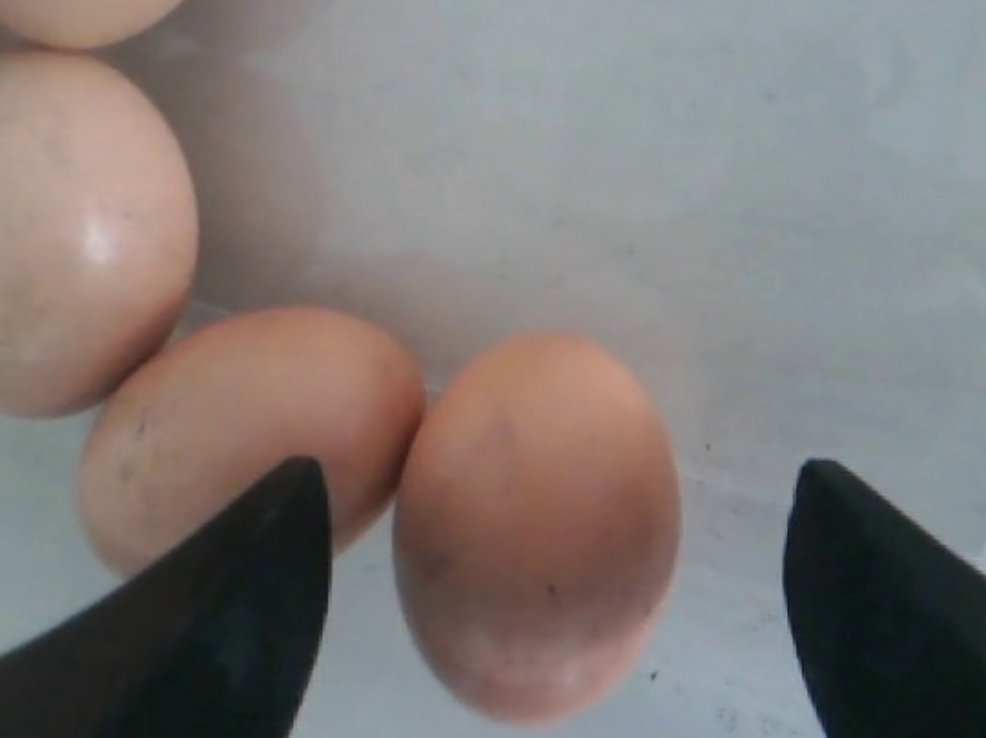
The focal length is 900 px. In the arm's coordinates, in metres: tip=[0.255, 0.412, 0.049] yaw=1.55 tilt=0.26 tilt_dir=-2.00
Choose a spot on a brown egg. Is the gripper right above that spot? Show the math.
Brown egg: at (536, 534)
Spot straight below the gripper: (563, 522)
Offset right in the image ≈ -0.002 m
Offset up in the image ≈ 0.000 m
Image right, in the arm's axes = (cos(yaw), sin(yaw)) = (cos(1.55), sin(1.55)) = (0.021, 1.000)
Image up, in the arm's axes = (-sin(yaw), cos(yaw)) = (-1.000, 0.021)
Move = offset right × image right + offset up × image up = -0.002 × (0.021, 1.000) + 0.000 × (-1.000, 0.021) = (0.000, -0.002) m
New position = tip + move = (0.255, 0.412) + (0.000, -0.002) = (0.255, 0.410) m
Distance to move = √(0.000² + (-0.002)²) = 0.002 m
Lined up (within 0.02 m)? 0.002 < 0.02, so yes
